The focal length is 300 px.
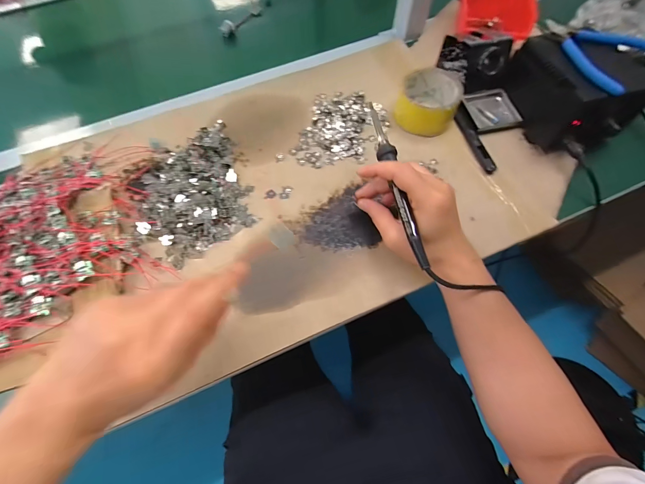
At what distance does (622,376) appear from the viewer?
0.972 meters

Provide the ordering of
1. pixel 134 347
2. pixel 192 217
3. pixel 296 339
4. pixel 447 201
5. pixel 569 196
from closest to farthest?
pixel 134 347, pixel 447 201, pixel 296 339, pixel 192 217, pixel 569 196

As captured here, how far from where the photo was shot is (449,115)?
41.8 cm

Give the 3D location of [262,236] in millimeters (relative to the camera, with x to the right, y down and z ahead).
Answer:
(-77, -7, 380)

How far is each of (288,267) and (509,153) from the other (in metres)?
0.350

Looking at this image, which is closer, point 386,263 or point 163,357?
point 163,357

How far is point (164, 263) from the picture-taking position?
367 mm

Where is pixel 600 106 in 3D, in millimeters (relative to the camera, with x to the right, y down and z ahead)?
(346, -168, 367)

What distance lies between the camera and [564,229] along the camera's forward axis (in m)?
0.906

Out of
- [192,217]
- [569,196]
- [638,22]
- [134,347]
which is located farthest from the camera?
[638,22]

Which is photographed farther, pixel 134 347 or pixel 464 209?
pixel 464 209

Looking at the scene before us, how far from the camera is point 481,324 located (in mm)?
319

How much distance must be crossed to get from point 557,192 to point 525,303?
3.279ft

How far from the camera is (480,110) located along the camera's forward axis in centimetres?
44.9

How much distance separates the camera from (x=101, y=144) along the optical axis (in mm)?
441

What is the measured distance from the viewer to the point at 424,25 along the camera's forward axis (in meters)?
0.535

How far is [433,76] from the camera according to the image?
446 millimetres

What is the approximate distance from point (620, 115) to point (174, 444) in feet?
4.173

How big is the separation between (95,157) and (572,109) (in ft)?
2.128

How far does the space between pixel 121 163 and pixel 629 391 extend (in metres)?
1.529

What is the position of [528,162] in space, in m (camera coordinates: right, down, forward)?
(0.286, -0.110, 0.410)

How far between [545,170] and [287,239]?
0.368 metres

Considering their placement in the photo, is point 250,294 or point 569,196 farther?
point 569,196
